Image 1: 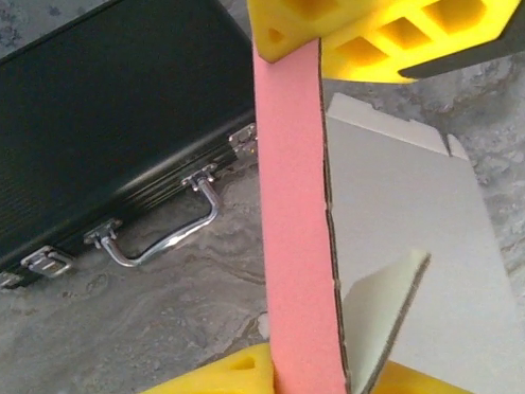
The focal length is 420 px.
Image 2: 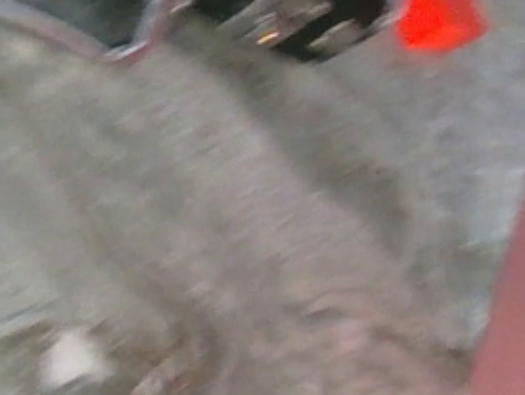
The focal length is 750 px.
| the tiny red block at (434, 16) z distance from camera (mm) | 432 |
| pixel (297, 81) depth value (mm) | 361 |
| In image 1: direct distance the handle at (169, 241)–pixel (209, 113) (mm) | 117 |
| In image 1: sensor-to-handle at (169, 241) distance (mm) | 371 |
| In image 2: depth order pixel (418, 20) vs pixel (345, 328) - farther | pixel (418, 20) |
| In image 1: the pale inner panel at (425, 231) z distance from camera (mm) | 319 |
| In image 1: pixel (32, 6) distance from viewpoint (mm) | 496 |
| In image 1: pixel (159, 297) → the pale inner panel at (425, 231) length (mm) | 228 |
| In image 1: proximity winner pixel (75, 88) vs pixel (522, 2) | pixel (522, 2) |
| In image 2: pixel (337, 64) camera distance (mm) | 389 |
